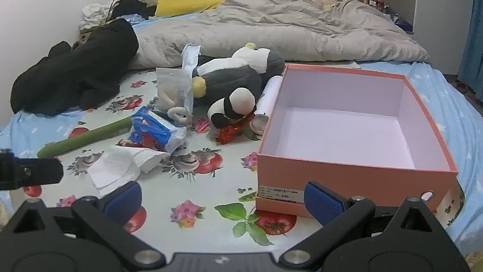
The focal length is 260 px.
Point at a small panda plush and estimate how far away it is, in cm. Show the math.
Pixel: (227, 110)
Opposite edges: (210, 122), (253, 94)
Size in the image = √((253 − 210)² + (122 − 94)²) = 51 px
True size ≈ 11.1 cm
Distance = focal length × true size / size in the image = 260 × 11.1 / 51 = 56.6 cm
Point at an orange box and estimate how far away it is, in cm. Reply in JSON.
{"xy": [359, 132], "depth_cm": 53.3}
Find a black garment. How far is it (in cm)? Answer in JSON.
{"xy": [84, 76], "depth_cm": 74.3}
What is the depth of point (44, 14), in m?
1.364
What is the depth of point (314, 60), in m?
0.846
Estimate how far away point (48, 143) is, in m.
0.572
